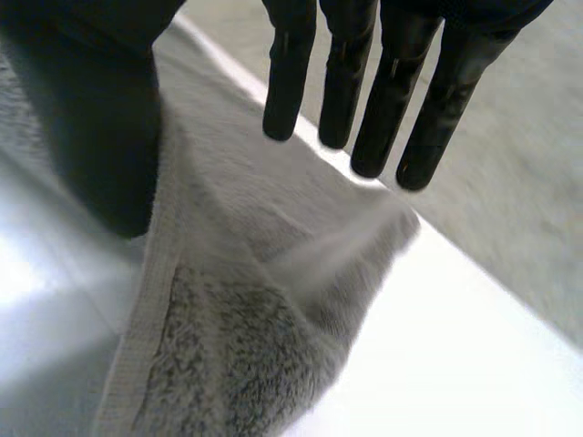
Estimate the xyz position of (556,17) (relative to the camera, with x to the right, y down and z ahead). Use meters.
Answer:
(0.358, -0.264, 0.476)

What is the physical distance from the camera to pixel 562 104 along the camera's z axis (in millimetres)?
484

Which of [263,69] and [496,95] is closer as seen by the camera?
[496,95]

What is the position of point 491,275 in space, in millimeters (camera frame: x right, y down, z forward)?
(314, 93, 552)

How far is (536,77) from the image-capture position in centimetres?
49.4

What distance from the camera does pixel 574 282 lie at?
503 mm

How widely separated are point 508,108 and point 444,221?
0.19 metres

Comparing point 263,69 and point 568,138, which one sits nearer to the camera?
point 568,138

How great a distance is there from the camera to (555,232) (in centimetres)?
50.7

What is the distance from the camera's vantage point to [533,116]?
1.645 feet

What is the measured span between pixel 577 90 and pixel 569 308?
0.994 feet

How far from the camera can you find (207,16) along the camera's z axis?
0.75 meters

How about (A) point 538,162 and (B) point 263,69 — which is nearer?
(A) point 538,162

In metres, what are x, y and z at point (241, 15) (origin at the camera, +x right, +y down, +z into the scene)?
(-0.092, -0.398, 0.707)

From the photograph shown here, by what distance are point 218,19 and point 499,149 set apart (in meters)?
0.59

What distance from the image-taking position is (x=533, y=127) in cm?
50.3

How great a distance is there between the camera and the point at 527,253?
0.53 metres

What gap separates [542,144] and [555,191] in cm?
6.9

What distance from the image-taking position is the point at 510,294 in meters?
0.54

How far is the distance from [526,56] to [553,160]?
0.15 m

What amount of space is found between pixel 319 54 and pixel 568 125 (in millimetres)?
399
